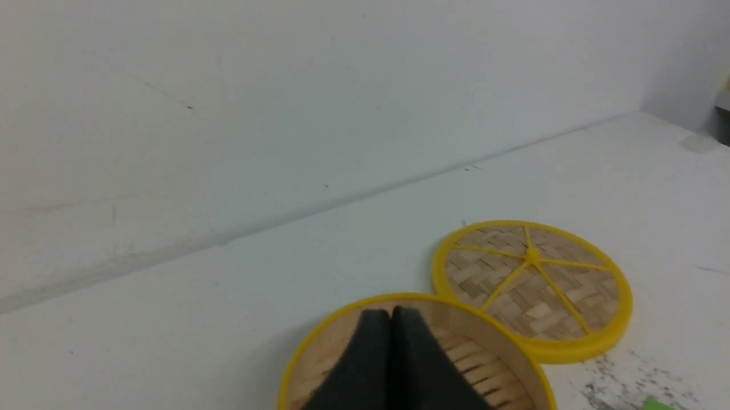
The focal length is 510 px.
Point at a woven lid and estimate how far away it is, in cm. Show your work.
Position in the image: (515, 266)
Edge pixels: (457, 231), (619, 338)
Apparent size = sqrt((619 - 457)^2 + (338 - 231)^2) = 194 px
True size: about 22.4 cm
Depth = focal length * true size / apparent size = 510 * 22.4 / 194 = 58.9 cm
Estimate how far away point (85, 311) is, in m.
0.589
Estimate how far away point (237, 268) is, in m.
0.647
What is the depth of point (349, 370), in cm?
8.7
